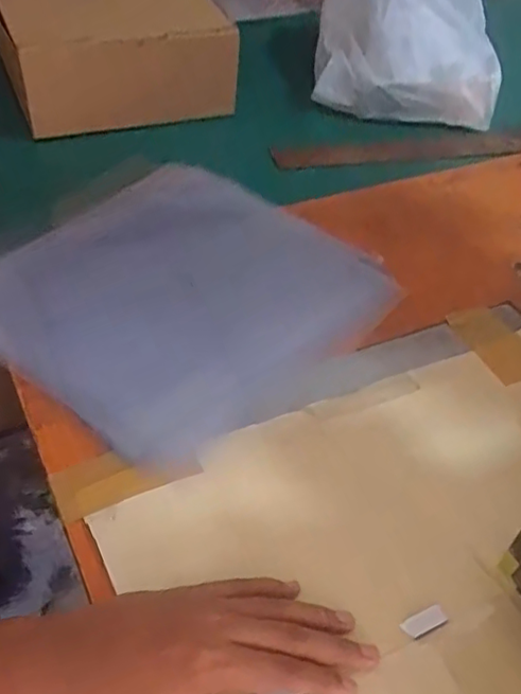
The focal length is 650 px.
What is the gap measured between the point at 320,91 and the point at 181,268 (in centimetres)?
33.9

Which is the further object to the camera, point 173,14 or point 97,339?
point 173,14

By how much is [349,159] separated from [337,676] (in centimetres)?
65.0

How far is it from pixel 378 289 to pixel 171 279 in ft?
0.79

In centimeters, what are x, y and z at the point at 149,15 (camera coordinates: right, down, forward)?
(-18.2, -53.7, 113.0)

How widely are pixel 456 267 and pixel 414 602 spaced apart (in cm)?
36.5

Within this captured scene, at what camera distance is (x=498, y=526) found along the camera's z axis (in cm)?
44.1

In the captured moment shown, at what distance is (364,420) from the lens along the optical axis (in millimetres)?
500

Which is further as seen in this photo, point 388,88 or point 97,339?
point 388,88

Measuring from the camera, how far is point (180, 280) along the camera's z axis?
28.99 inches

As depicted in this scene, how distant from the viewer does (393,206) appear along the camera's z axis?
28.26 inches

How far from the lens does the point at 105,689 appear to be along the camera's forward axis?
0.32m

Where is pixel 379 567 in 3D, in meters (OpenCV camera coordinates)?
(0.081, 0.150, 0.424)

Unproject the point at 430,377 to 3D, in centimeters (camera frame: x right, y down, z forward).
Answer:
(14.5, 2.7, 55.4)

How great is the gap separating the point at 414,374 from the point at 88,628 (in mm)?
337

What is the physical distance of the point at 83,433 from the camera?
0.49 meters

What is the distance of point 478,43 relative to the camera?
88.6 cm

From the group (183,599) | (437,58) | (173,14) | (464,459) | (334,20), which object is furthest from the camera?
(173,14)

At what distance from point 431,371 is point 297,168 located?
38.5 cm

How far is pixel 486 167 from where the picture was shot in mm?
836

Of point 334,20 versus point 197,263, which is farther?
point 334,20

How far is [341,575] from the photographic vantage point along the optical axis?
0.42 metres

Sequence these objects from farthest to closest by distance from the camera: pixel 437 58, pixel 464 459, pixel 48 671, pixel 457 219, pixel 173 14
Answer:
pixel 173 14 > pixel 437 58 > pixel 457 219 > pixel 464 459 > pixel 48 671
